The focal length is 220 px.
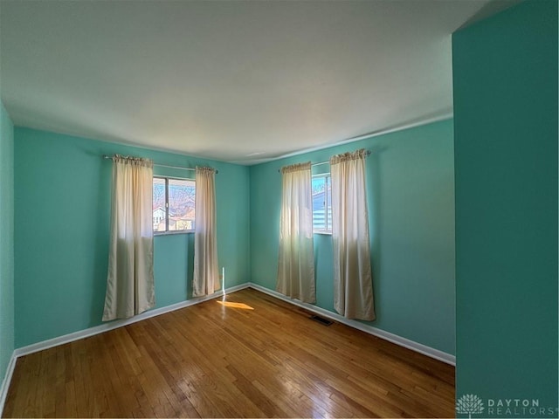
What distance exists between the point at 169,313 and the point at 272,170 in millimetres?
2711

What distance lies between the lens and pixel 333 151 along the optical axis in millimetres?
2994

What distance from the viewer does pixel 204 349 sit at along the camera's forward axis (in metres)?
2.31

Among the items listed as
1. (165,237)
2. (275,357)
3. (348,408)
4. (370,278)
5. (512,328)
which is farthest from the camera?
(165,237)

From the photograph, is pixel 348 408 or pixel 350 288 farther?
pixel 350 288

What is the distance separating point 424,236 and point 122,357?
10.7ft

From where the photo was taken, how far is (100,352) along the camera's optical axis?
2279mm

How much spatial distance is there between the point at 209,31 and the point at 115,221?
252cm

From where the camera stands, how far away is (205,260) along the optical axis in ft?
11.3

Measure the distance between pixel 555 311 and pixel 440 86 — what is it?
1463mm

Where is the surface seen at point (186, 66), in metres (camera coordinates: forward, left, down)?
(1.29, 0.55, -0.84)

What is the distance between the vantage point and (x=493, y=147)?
0.95 metres

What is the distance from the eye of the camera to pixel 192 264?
3473 mm

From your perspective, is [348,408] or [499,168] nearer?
[499,168]

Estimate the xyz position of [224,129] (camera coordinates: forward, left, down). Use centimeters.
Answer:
(234, 58, -85)

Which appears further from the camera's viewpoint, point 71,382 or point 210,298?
point 210,298

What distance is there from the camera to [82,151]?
256 centimetres

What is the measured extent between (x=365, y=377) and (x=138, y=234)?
2.95m

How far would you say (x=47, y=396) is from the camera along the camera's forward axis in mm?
1708

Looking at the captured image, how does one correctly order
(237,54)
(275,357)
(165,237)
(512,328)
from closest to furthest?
(512,328)
(237,54)
(275,357)
(165,237)

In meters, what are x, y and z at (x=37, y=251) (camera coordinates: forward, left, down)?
(2.30, 2.53, 0.44)

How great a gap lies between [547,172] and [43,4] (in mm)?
2087

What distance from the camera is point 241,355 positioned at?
2203mm
